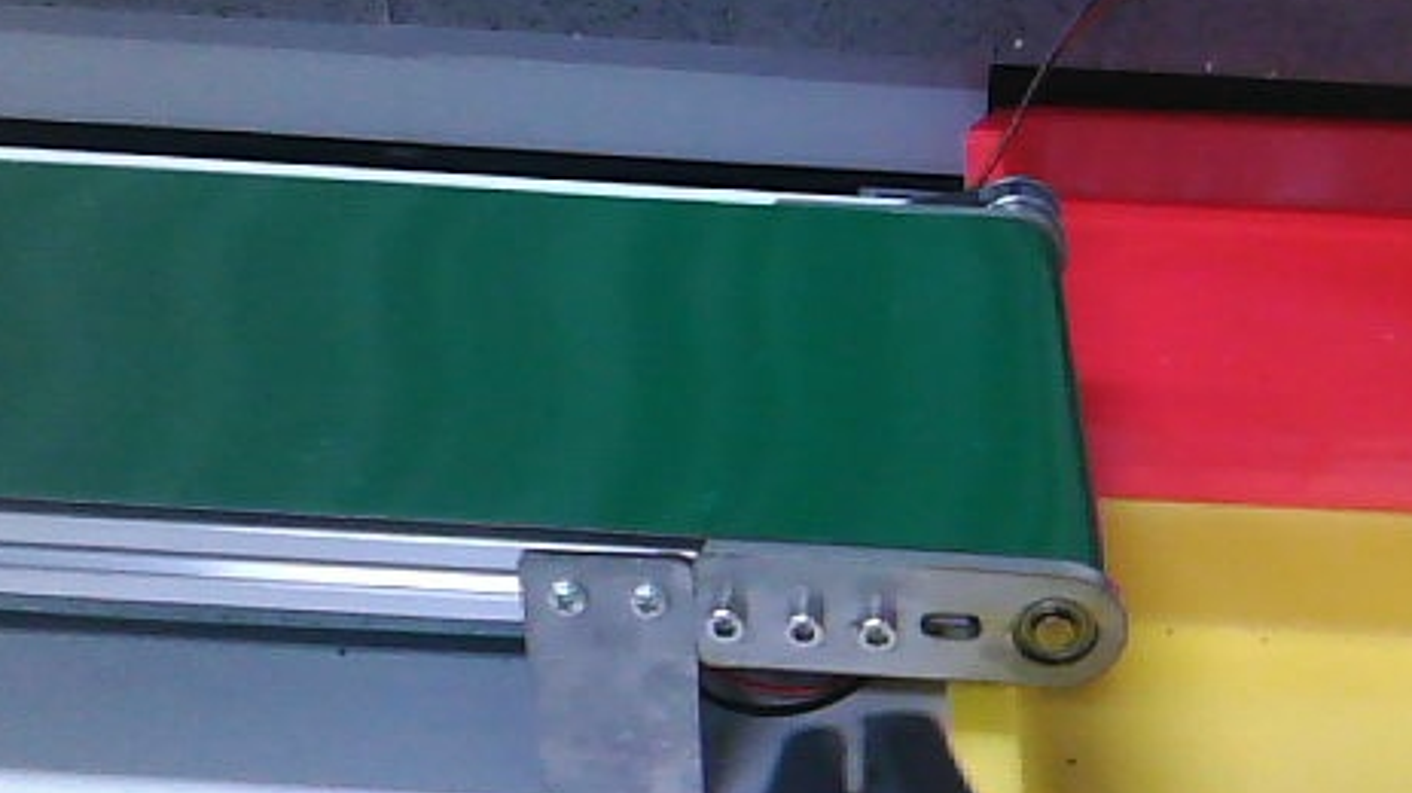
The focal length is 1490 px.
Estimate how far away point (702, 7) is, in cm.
53.1
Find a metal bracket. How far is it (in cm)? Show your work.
Pixel: (608, 617)
Opposite edges: (532, 687), (697, 681)
Apparent size = sqrt((697 - 532)^2 + (687 - 681)^2) = 165 px
Real size: about 3.4 cm
Distance from the camera = focal length * real size / apparent size = 1490 * 3.4 / 165 = 30.7 cm
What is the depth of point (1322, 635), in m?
0.363
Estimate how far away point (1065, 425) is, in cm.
32.1
